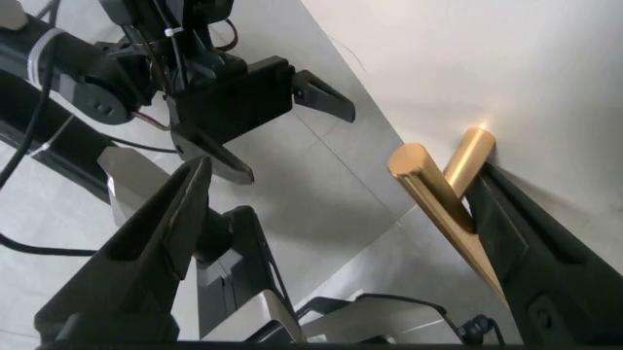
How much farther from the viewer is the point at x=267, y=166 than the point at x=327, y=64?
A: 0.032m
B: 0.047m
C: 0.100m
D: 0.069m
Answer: C: 0.100m
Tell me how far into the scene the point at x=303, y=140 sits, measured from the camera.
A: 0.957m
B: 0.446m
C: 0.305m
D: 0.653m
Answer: D: 0.653m
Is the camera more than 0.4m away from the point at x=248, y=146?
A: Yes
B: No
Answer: A: Yes
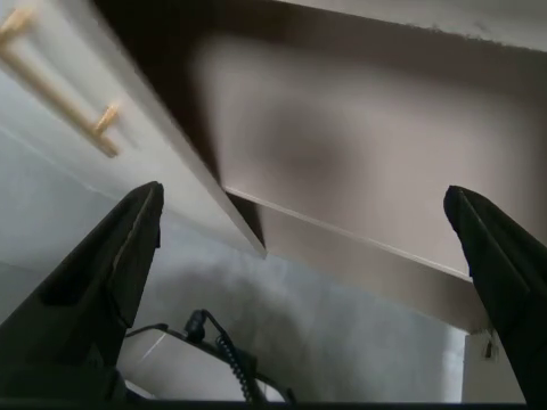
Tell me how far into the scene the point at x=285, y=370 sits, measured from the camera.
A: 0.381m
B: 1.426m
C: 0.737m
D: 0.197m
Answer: C: 0.737m
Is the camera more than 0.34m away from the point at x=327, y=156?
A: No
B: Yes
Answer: B: Yes
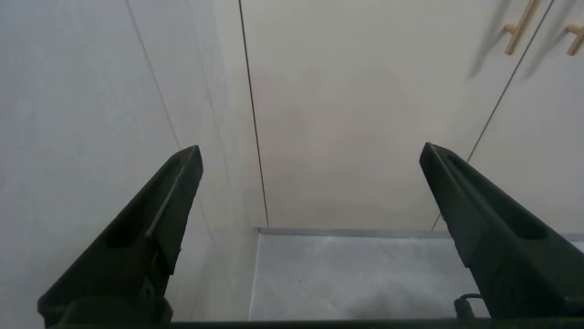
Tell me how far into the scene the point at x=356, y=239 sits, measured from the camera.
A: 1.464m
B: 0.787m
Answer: B: 0.787m
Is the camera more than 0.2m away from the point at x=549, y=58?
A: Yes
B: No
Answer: A: Yes
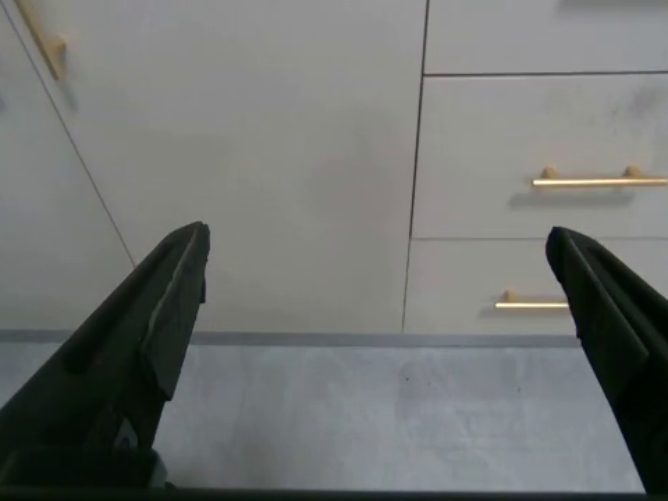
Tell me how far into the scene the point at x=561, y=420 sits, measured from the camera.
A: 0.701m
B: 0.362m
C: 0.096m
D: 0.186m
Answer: A: 0.701m
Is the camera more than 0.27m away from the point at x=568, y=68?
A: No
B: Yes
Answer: B: Yes
